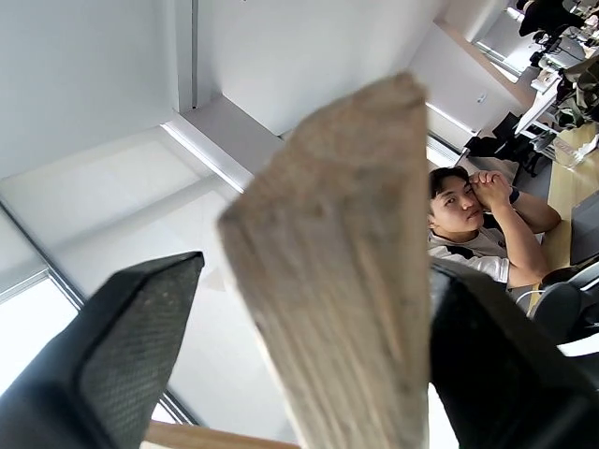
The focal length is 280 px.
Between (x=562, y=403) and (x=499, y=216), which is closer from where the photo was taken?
(x=562, y=403)

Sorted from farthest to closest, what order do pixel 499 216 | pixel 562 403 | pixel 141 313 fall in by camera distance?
pixel 499 216 > pixel 141 313 > pixel 562 403

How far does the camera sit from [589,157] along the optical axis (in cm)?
114.4

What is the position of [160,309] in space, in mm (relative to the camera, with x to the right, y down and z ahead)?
(-35, 17, 71)

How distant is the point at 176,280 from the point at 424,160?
0.070 metres

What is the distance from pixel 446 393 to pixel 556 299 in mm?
706

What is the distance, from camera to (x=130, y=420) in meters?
0.061

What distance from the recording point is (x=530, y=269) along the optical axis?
2.817ft

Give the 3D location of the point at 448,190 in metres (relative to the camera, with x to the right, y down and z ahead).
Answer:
(0.523, -0.177, 0.995)

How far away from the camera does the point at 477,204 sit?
97.8cm

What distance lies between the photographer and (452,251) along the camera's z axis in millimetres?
1013

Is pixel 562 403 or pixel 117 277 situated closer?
pixel 562 403

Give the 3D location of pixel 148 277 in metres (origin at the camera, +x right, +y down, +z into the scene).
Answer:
(-0.036, 0.009, 0.068)

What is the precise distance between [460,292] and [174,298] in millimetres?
73

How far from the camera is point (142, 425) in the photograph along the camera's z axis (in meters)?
0.065

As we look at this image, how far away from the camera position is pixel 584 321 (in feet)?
1.793

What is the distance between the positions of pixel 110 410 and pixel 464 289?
7.9cm

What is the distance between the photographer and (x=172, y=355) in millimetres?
79

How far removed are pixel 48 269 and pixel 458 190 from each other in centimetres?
177.9

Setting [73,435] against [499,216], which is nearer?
[73,435]

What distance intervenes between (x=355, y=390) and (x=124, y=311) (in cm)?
5.7

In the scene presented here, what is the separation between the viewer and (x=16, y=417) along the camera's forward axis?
4.5 cm

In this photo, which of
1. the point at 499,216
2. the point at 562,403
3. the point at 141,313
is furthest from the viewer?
the point at 499,216
